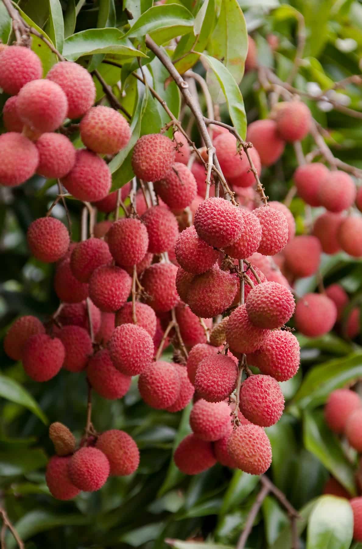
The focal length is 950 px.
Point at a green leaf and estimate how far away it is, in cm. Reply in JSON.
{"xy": [99, 44], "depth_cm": 63.0}
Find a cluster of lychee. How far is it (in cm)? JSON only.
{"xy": [88, 461], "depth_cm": 67.9}
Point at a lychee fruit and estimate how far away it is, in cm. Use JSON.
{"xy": [74, 87], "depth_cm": 56.4}
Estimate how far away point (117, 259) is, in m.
0.673
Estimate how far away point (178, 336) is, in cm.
71.4
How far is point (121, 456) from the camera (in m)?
0.701
